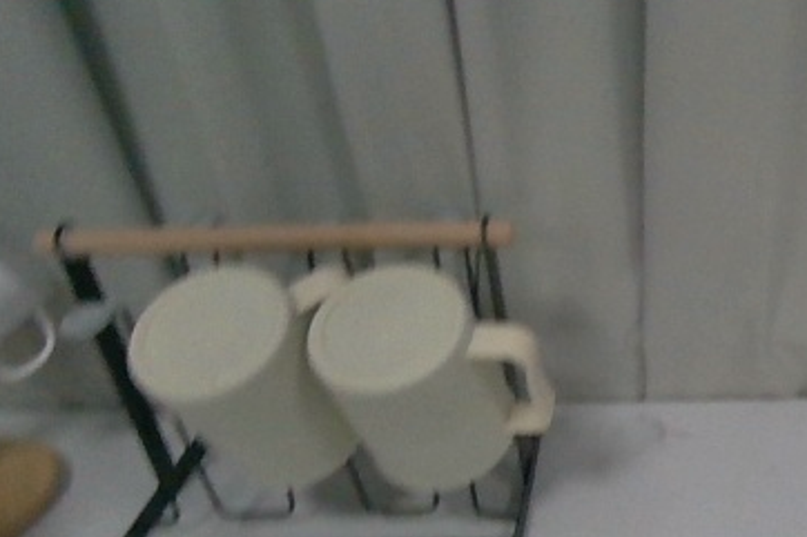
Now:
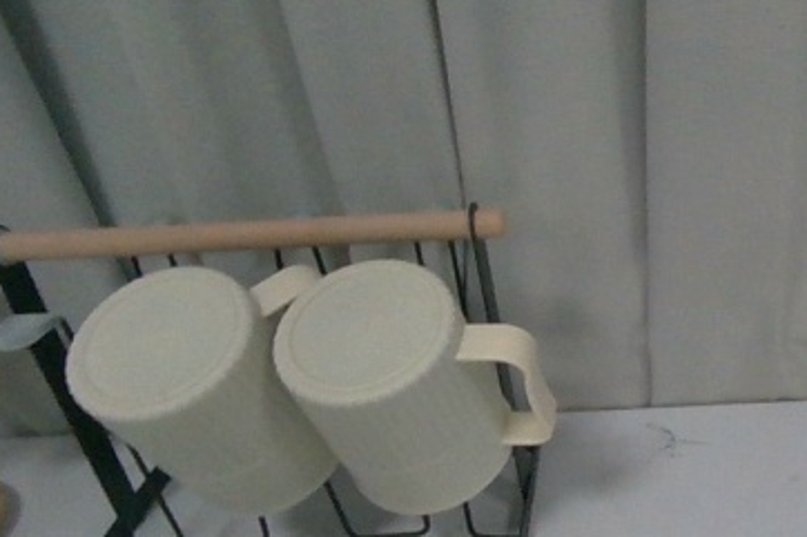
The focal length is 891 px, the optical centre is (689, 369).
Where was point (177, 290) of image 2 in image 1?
[223, 288]
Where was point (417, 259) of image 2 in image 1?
[435, 262]
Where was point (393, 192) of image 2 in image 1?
[414, 201]
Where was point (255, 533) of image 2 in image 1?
[282, 504]
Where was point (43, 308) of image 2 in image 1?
[100, 294]
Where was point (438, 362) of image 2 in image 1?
[450, 357]
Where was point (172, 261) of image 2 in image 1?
[217, 259]
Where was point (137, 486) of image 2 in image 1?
[176, 458]
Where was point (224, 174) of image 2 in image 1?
[263, 181]
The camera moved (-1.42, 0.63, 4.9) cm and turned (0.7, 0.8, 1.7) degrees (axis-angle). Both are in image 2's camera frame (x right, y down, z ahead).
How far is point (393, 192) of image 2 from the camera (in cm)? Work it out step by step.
Match in image 1: (414, 201)
Lens distortion: small
With the camera's turn undone = (414, 201) rotated by (-0.7, -0.8, -1.7) degrees = (396, 220)
Disparity in y = 220 − 192 = 28 px
Pixels from centre = 220 − 369 = -149 px
Depth = (focal length × move down − pixels from centre × move ahead) ÷ disparity = (891 × 0.63 − (-149) × 4.9) ÷ 28 = (561.33 − (-730.1)) ÷ 28 = 1291.43 ÷ 28 = 46.1 cm
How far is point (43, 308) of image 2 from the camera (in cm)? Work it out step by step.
Match in image 1: (100, 294)
Lens distortion: too large to triangulate
Depth ≈ 42.6 cm
